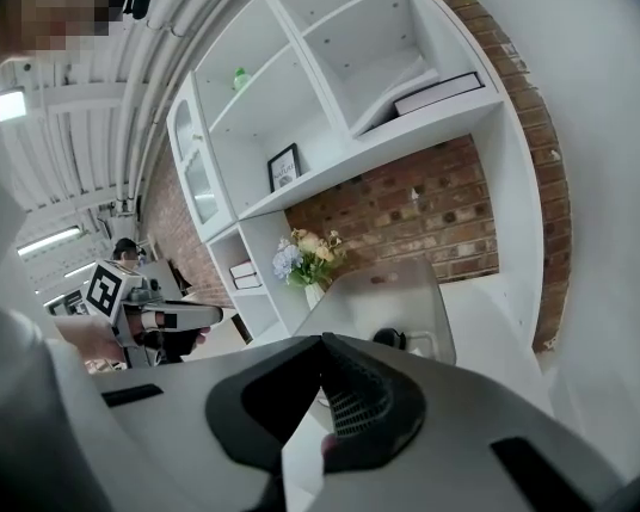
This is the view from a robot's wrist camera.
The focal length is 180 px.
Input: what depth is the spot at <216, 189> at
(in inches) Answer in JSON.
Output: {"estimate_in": 20.1}
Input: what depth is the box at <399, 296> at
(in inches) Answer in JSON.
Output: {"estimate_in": 19.0}
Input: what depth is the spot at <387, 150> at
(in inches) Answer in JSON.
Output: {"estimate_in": 13.5}
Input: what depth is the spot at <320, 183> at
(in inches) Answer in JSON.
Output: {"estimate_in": 18.4}
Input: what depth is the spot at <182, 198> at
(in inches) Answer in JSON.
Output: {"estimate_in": 52.9}
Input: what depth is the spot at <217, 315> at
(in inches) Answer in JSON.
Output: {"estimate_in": 8.9}
